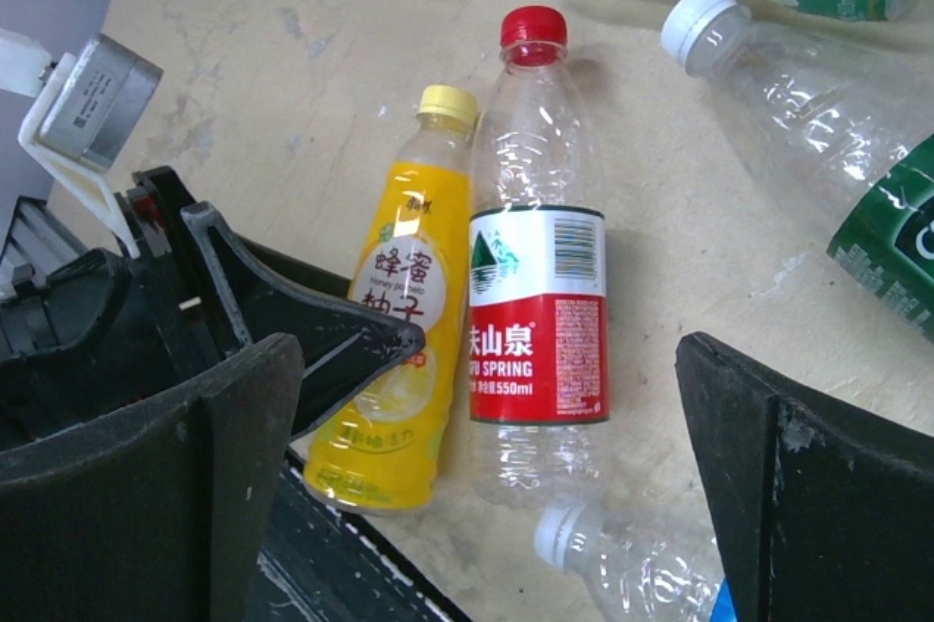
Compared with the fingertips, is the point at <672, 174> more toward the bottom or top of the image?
Top
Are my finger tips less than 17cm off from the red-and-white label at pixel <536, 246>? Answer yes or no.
Yes
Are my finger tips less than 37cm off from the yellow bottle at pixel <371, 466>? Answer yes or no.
Yes
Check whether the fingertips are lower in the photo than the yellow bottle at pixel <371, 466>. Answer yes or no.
No
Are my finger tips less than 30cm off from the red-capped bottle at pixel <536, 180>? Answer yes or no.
Yes
